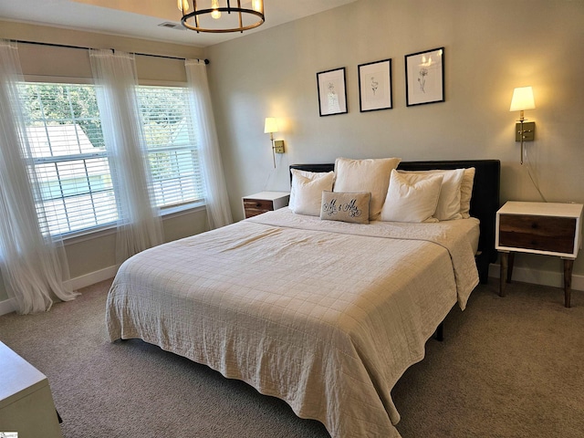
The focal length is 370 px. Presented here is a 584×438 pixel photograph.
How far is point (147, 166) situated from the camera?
4195mm

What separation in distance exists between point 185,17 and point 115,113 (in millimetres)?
2459

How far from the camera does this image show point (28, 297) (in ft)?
10.8

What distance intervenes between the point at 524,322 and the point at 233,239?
2128mm

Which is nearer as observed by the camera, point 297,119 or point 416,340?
point 416,340

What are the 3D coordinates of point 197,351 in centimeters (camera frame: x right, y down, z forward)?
(-54, 75, 210)

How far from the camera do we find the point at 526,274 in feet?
10.2

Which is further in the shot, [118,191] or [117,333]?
[118,191]

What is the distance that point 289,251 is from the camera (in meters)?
2.46

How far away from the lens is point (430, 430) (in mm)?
1707

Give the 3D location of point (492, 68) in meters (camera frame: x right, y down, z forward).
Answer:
(1.59, -1.19, 2.93)

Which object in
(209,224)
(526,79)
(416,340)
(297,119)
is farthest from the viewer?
(209,224)

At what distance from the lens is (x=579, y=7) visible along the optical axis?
2529mm

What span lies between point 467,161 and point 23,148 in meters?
3.84

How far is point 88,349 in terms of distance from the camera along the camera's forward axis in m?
2.66

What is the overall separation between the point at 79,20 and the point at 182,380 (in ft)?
10.9

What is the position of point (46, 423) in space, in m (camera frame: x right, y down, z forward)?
(-0.92, 0.77, 1.39)

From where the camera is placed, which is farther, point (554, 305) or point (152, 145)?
point (152, 145)

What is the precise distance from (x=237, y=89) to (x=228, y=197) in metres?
1.43

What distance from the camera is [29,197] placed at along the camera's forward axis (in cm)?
333

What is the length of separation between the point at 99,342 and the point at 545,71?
3.85 metres

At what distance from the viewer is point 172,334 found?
222cm

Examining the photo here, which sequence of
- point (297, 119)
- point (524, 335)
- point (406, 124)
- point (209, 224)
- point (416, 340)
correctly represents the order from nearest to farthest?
point (416, 340), point (524, 335), point (406, 124), point (297, 119), point (209, 224)
